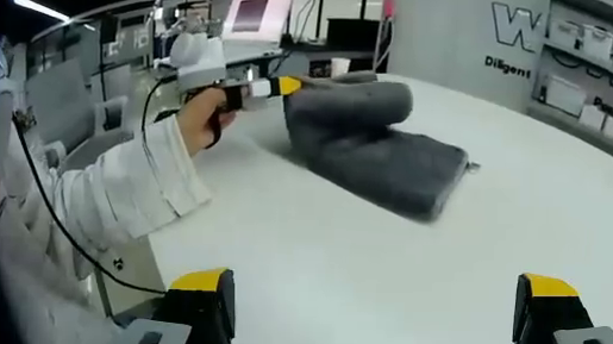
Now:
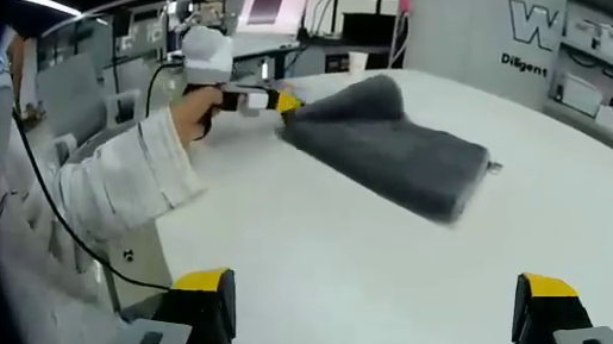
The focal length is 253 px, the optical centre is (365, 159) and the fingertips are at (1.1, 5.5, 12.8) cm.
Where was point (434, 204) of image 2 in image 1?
[415, 205]
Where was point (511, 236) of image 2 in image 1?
[492, 234]
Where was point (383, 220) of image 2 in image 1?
[367, 222]
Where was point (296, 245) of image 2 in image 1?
[288, 249]
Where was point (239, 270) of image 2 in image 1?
[238, 275]
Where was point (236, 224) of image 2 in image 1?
[234, 231]
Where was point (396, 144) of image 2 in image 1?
[378, 148]
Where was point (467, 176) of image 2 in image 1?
[445, 177]
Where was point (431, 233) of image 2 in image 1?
[414, 235]
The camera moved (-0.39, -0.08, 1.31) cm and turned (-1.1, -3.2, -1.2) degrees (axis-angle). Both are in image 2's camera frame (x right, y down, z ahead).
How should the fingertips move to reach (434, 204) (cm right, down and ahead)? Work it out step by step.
Same point in image 1: (415, 205)
Lens distortion: small
Corrected for the turn = (415, 205) rotated by (1.1, 3.2, 1.2) degrees = (429, 202)
Shift in x = 429 - 434 = -5 px, too small to triangulate
Estimated depth ≈ 27.6 cm
Right of the camera ≈ 7.9 cm
Down from the camera ≈ 5.1 cm
From the fingertips = (right, down, depth) - fingertips = (7.9, 5.1, 27.6) - (1.1, 5.5, 12.8) = (6.8, -0.4, 14.8) cm
Is that point where the fingertips would close? no
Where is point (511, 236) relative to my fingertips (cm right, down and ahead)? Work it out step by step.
Same point in image 1: (492, 234)
Lens distortion: too large to triangulate
Estimated depth ≈ 25.0 cm
Right of the camera ≈ 17.0 cm
Down from the camera ≈ 9.0 cm
From the fingertips = (right, down, depth) - fingertips = (17.0, 9.0, 25.0) - (1.1, 5.5, 12.8) = (15.9, 3.5, 12.2) cm
Is that point where the fingertips would close? no
